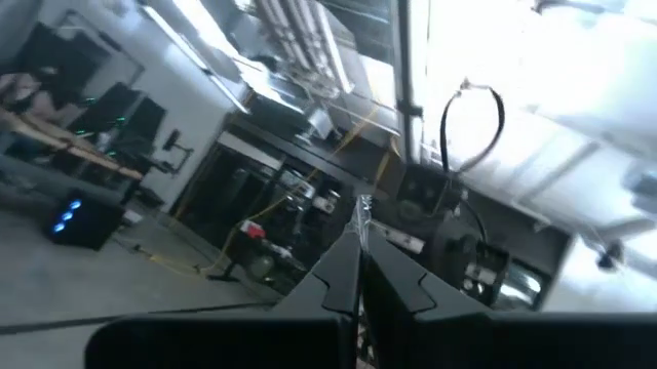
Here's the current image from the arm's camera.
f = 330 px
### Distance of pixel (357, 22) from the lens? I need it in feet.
6.8 feet

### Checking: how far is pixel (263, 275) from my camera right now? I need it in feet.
16.9 feet

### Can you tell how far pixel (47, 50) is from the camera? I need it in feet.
10.4 feet

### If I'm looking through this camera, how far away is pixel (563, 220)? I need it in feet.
14.8 feet

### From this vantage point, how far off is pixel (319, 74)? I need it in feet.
13.0 feet

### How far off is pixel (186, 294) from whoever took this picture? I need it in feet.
11.8 feet

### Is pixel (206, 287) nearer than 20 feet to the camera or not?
Yes

